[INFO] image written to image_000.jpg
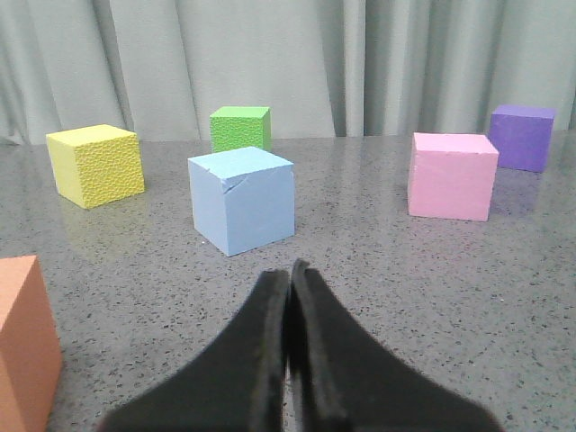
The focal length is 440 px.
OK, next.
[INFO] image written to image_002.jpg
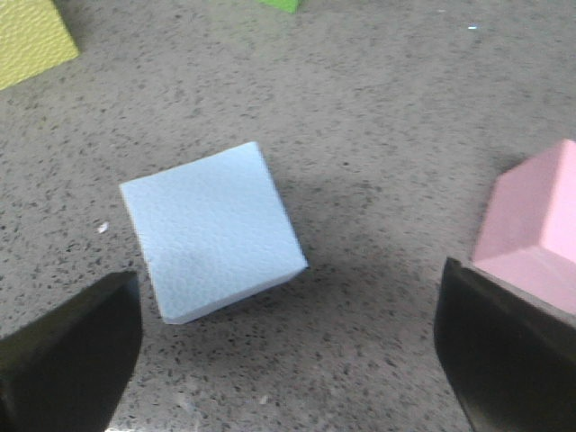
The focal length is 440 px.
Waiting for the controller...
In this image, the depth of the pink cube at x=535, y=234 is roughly 204 millimetres.
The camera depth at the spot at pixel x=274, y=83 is 274 millimetres.
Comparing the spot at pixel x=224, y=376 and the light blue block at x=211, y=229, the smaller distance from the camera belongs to the light blue block at x=211, y=229.
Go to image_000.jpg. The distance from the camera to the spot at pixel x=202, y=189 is 329 millimetres.
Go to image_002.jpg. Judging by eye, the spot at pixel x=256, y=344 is 226 millimetres from the camera.
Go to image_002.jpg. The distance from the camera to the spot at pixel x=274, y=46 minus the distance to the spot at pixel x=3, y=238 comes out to 56 millimetres.
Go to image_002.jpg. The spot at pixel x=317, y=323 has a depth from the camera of 233 millimetres.
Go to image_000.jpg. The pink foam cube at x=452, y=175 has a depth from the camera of 361 millimetres.
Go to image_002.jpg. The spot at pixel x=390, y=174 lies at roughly 265 millimetres from the camera.
